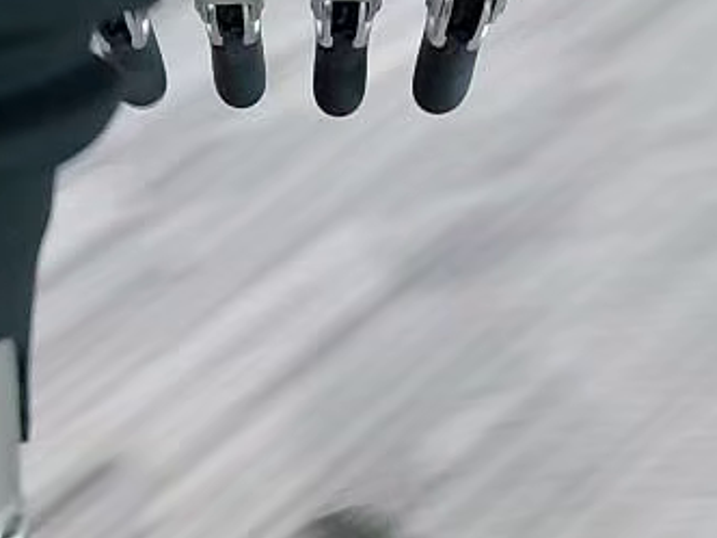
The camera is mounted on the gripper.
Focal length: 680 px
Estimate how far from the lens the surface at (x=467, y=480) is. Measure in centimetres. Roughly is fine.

Looks like 55 centimetres.

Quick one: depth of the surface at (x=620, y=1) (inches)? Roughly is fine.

Depth: 28 inches.

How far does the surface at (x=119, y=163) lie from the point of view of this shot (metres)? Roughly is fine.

0.67 metres, roughly.

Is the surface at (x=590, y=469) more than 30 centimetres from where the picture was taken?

Yes

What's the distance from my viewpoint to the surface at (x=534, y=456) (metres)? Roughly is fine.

0.55 metres from the camera.

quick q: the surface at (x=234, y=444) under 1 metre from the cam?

Yes

